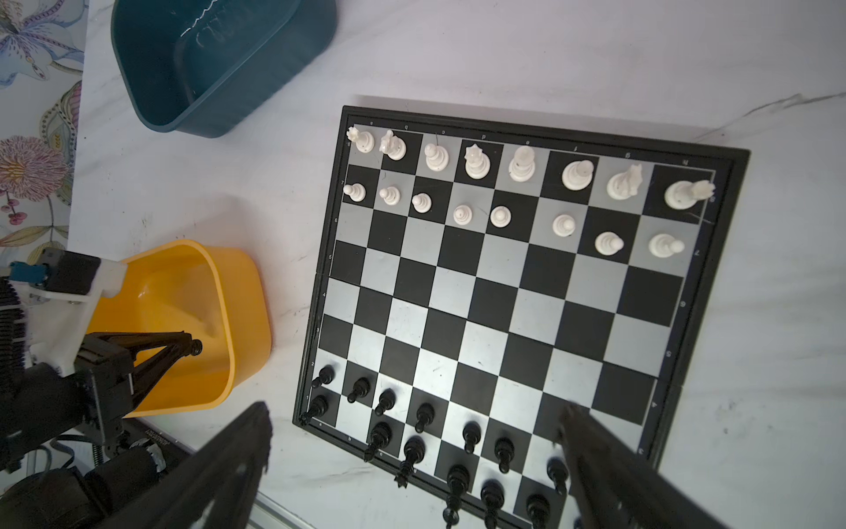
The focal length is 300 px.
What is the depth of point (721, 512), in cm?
22.6
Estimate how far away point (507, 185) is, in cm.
24.5
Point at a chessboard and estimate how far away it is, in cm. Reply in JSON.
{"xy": [521, 250], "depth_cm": 24.4}
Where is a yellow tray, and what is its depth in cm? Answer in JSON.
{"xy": [192, 287], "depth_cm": 38.7}
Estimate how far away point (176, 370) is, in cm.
40.0
